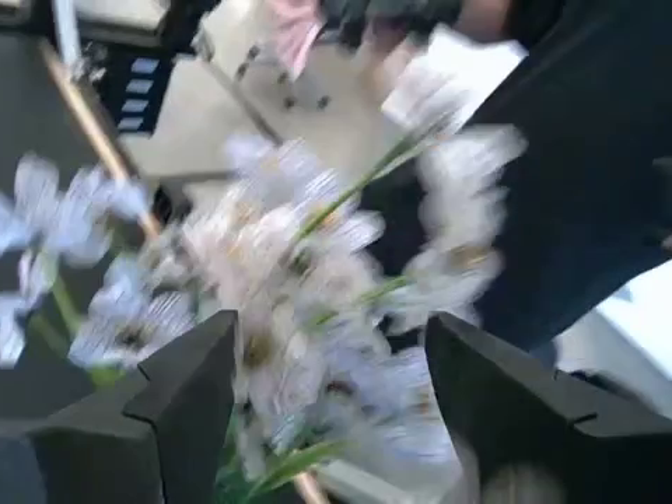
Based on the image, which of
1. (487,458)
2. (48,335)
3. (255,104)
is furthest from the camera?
(255,104)

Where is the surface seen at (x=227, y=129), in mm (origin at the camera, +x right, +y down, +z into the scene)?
(-604, -677, 2470)

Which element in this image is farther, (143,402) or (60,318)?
(60,318)

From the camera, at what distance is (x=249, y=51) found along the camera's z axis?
3.28 metres

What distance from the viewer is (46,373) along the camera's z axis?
359 millimetres

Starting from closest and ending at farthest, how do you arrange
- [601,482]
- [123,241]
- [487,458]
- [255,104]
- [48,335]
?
[601,482] < [487,458] < [48,335] < [123,241] < [255,104]

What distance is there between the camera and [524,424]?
7.1 centimetres

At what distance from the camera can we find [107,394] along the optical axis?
63 millimetres

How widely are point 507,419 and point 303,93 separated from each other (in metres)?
3.40

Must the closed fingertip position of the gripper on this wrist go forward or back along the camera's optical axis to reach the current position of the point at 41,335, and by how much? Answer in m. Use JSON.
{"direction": "forward", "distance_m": 0.267}

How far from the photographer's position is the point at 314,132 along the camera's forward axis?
2.92 meters

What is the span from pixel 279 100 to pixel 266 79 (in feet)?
0.84

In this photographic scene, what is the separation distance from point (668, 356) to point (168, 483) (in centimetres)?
317.7

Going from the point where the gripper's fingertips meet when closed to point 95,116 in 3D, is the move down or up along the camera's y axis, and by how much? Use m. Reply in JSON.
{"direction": "up", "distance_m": 0.211}

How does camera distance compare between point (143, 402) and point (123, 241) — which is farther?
point (123, 241)

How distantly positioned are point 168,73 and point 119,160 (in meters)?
0.36

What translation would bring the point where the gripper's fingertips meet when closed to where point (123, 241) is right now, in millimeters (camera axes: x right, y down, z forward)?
(-239, -32, 381)

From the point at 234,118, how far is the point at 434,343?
2679 mm

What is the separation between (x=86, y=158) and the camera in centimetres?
54.9

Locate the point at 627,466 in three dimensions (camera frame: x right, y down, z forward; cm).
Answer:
(3.3, 2.4, 5.3)

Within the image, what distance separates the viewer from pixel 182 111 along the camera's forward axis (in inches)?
93.74

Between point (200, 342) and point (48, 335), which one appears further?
point (48, 335)

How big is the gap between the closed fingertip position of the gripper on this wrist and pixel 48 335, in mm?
376

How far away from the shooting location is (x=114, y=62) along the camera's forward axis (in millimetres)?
779

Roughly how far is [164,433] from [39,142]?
60.4cm

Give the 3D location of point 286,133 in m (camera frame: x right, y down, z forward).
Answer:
(-0.308, -0.719, 2.750)

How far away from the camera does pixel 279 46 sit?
283.7 cm
